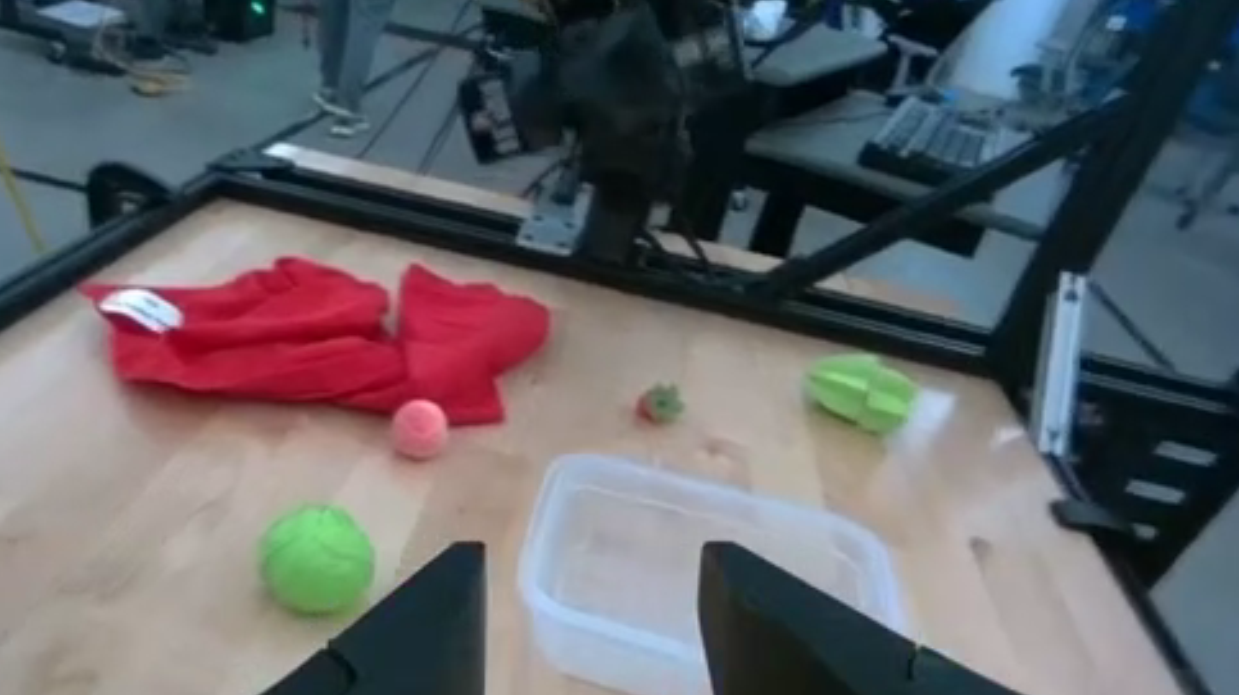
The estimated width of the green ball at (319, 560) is 0.053 m.
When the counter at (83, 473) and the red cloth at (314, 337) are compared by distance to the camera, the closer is the counter.
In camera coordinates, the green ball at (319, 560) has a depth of 0.370 m.
